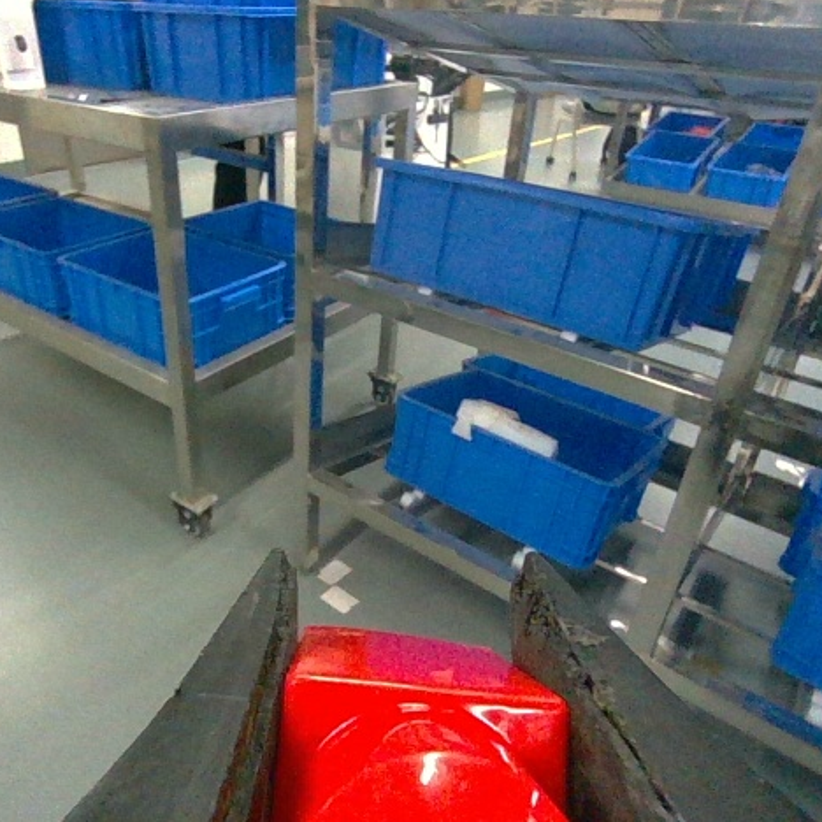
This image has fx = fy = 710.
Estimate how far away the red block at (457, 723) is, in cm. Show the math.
Real size ≈ 3.1 cm
Edges: (281, 723), (568, 723)
Size in pixels = 568 − 281 = 287 px
Depth = focal length × real size ÷ size in pixels = 710 × 3.1 ÷ 287 = 7.7 cm
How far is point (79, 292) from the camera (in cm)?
158.9
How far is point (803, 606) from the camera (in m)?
0.970
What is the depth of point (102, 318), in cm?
157.6
